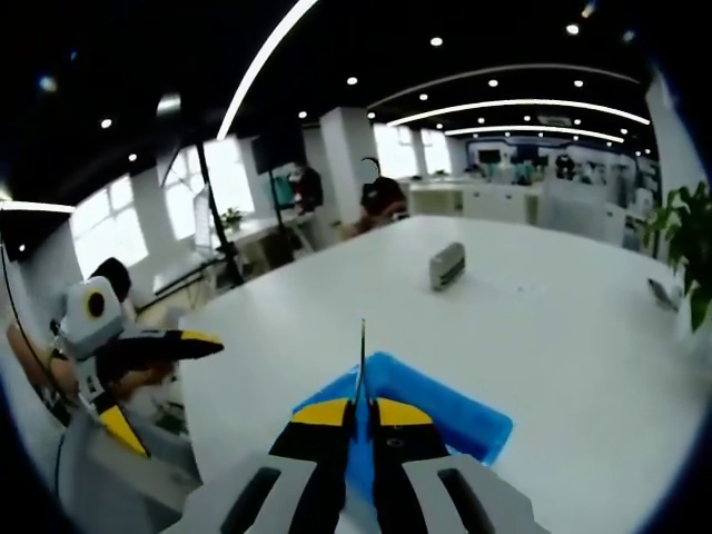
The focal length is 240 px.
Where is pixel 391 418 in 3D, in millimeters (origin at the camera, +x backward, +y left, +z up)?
(-82, -13, -53)

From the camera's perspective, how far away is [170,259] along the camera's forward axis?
2934 millimetres

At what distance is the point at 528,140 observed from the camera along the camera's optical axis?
131.60 inches

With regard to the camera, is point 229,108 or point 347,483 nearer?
point 347,483

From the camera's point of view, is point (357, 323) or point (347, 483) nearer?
point (347, 483)

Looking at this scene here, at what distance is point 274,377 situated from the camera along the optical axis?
1.030 feet

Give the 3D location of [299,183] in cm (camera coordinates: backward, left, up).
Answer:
(-230.5, 63.3, 109.4)

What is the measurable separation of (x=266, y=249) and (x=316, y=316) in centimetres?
236.3

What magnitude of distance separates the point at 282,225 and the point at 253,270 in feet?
3.116

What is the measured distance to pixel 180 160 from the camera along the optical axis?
2617mm

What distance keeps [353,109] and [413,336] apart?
418.2 centimetres

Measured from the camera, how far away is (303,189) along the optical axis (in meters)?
2.330

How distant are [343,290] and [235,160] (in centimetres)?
399.8

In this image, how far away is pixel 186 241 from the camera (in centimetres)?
305.0

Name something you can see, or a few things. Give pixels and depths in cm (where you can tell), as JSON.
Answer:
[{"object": "tweezers", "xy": [362, 361]}, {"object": "container", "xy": [451, 421], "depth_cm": 19.0}]

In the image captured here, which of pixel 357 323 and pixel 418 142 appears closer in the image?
pixel 357 323

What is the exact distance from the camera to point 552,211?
1.011 m

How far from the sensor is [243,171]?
132.07 inches
